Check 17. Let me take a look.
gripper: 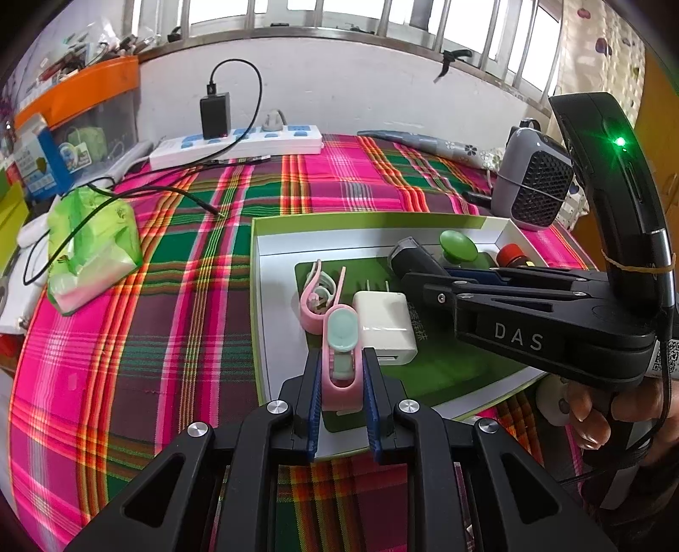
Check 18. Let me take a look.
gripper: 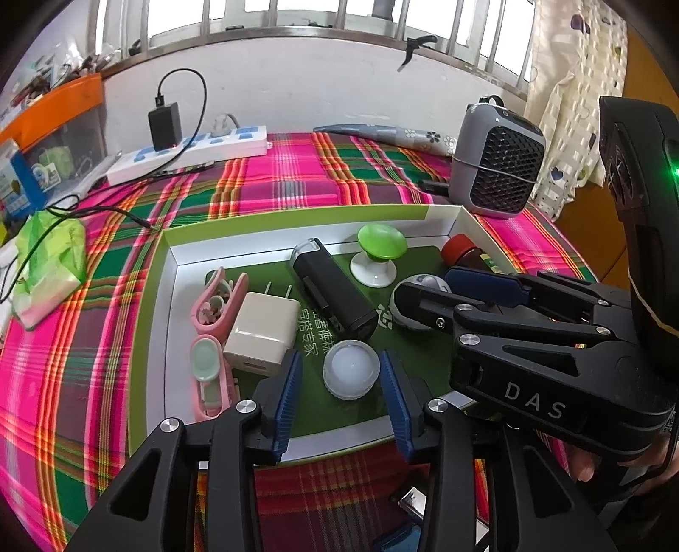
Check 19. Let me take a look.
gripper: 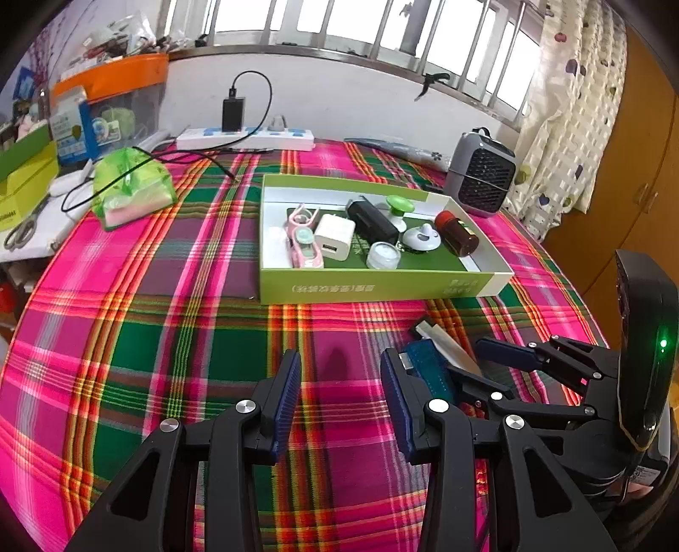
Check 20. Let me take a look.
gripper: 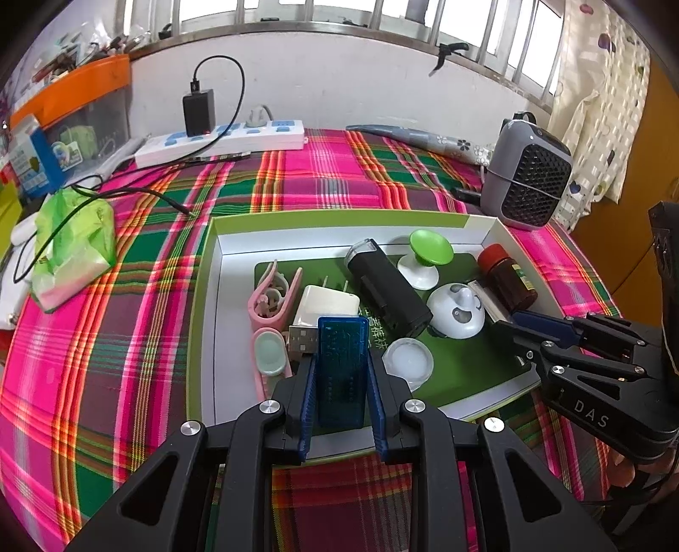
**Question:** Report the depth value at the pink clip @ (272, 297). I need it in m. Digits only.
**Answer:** 0.149

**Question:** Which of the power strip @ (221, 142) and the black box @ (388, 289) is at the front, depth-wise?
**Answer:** black box

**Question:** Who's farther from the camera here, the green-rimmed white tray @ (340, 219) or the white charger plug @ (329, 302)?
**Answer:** green-rimmed white tray

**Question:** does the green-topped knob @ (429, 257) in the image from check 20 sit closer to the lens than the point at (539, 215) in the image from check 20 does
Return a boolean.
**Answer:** true

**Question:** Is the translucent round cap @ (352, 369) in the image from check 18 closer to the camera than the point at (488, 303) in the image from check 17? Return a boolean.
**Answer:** false

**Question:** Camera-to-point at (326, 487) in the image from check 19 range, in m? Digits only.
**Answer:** 0.108

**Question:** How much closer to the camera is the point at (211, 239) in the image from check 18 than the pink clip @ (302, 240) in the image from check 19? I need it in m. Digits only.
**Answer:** 0.037

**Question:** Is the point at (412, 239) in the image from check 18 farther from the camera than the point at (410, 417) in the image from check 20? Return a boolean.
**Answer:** true

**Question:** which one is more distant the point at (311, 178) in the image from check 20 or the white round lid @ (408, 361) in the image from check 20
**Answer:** point at (311, 178) in the image from check 20

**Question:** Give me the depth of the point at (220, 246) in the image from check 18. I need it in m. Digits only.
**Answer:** 0.169

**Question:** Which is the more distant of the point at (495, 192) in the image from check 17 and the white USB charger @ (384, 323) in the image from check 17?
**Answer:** point at (495, 192) in the image from check 17

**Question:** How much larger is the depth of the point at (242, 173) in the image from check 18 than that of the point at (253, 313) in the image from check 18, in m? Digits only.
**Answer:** 0.144

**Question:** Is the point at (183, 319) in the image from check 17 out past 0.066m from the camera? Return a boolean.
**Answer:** true

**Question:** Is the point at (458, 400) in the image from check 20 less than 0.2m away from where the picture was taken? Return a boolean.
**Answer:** true

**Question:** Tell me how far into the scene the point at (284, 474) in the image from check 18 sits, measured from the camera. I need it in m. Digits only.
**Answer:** 0.098

